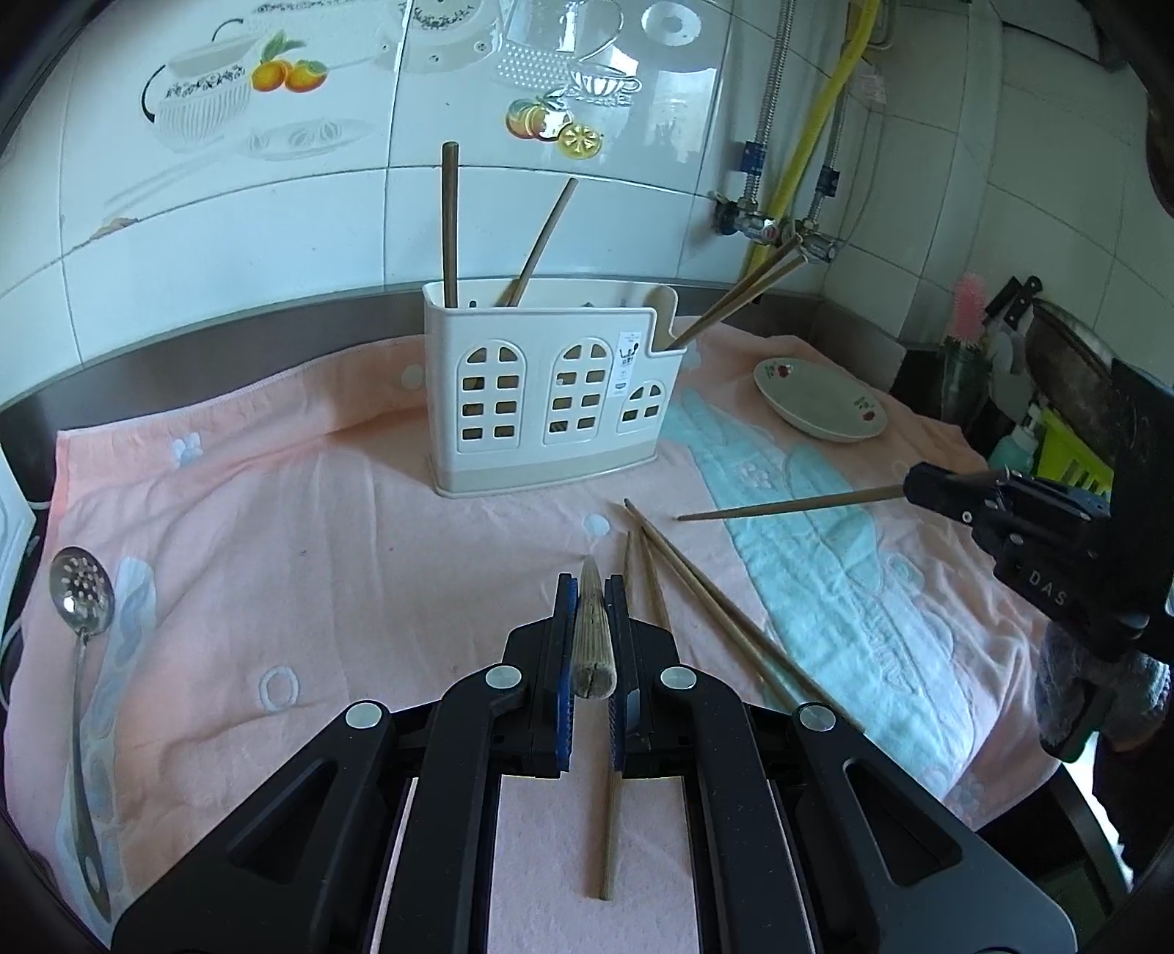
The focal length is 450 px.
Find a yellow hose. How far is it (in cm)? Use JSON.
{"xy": [776, 200], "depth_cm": 46.7}
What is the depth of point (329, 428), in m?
0.335
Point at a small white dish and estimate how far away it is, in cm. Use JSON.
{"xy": [817, 398], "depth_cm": 54.1}
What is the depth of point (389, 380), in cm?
36.2
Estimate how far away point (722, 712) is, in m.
0.065
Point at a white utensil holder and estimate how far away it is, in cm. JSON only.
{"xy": [556, 389], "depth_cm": 29.8}
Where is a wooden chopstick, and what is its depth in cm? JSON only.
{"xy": [450, 153], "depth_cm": 15.7}
